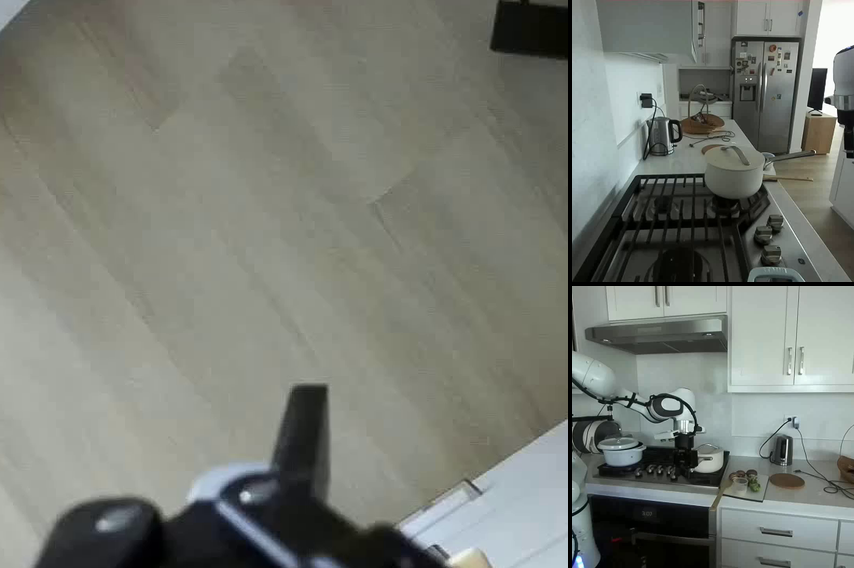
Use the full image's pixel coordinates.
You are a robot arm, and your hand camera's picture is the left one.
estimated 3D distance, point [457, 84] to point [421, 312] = 0.4 m
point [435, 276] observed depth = 1.3 m
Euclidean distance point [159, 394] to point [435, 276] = 0.6 m
